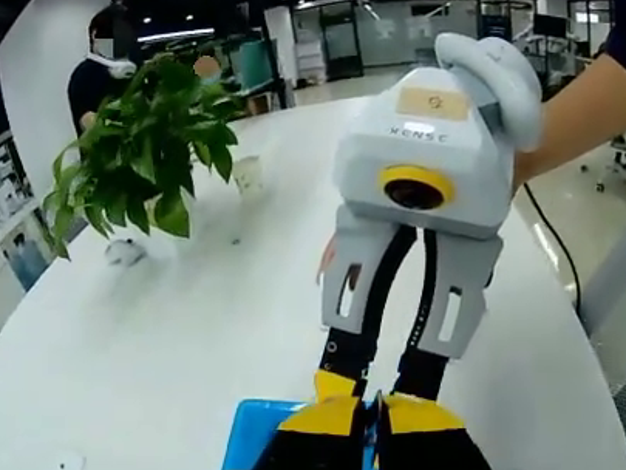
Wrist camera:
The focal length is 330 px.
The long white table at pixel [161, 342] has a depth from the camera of 40 centimetres.
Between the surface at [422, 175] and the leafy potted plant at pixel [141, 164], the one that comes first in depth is the surface at [422, 175].
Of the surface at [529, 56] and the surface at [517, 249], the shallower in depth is the surface at [517, 249].
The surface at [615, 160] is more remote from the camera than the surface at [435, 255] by 147 centimetres.
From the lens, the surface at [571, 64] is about 352 centimetres away.
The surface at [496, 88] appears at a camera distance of 10 centimetres.
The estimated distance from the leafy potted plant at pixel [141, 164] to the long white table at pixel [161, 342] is 24 centimetres.
